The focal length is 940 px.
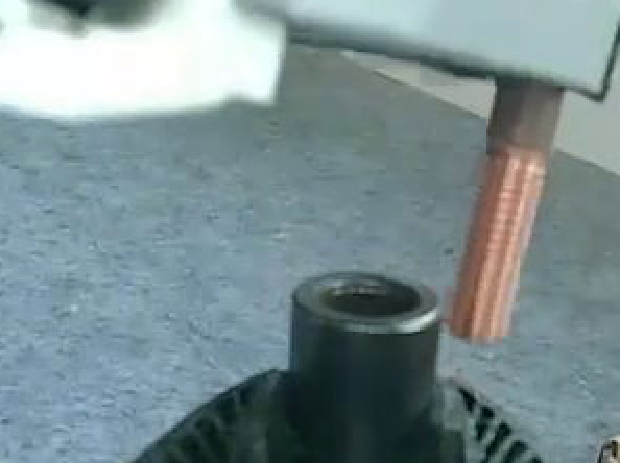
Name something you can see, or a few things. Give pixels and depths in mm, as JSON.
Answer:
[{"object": "black sleeve", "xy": [360, 420], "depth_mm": 109}, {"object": "bolt", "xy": [525, 147], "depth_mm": 134}]

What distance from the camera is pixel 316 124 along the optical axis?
60.2 cm

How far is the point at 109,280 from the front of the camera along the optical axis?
1.394 ft

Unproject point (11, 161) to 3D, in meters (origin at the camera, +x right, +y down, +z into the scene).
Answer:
(-0.161, -0.038, 0.534)

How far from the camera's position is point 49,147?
55.5 centimetres

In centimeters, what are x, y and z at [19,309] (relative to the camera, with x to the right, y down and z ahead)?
(-11.8, 3.2, 40.1)

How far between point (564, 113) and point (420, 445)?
0.490 m

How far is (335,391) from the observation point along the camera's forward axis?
0.109m

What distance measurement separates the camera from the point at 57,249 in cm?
44.9

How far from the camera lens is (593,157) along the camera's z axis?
562 mm

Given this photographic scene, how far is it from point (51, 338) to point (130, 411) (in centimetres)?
5.8

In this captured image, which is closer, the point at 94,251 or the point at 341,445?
the point at 341,445

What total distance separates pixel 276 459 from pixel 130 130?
49.0 centimetres

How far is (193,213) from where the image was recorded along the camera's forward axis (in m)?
0.486

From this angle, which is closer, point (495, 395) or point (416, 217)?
point (495, 395)

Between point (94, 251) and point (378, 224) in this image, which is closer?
point (94, 251)

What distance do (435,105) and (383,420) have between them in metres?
0.551

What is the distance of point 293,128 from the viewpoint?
59.7 centimetres
